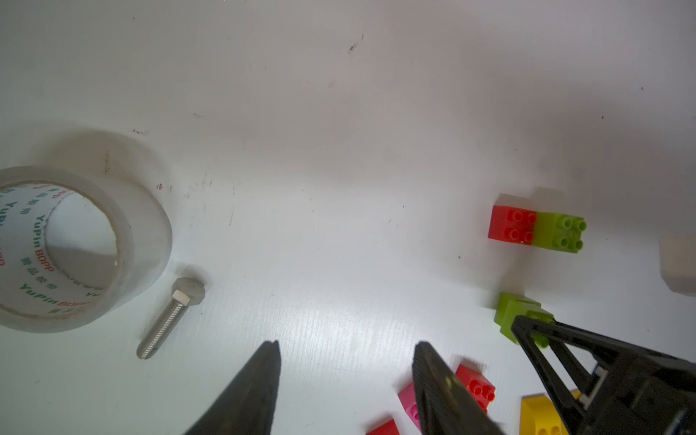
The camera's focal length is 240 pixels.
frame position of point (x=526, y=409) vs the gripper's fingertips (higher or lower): lower
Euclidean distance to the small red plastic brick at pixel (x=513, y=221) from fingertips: 21.5 centimeters
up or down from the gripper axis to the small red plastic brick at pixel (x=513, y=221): down
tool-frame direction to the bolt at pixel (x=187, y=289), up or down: down
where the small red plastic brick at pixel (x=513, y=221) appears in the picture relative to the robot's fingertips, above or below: above
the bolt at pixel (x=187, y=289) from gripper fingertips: 15.5 centimeters
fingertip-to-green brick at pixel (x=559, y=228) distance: 23.8 centimeters
